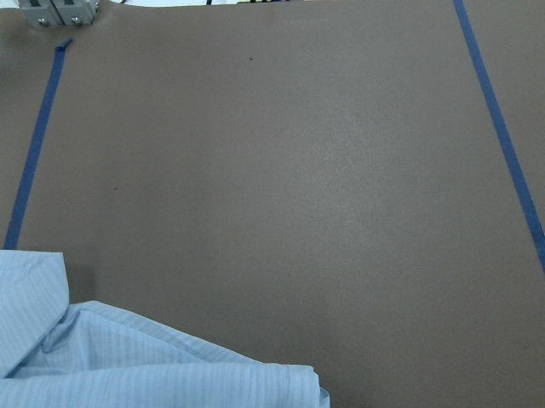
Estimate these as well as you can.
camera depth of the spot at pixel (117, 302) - 27.9 centimeters
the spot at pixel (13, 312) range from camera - 27.5 centimeters
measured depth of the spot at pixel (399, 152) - 33.1 centimeters
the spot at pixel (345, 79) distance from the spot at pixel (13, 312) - 32.8 centimeters
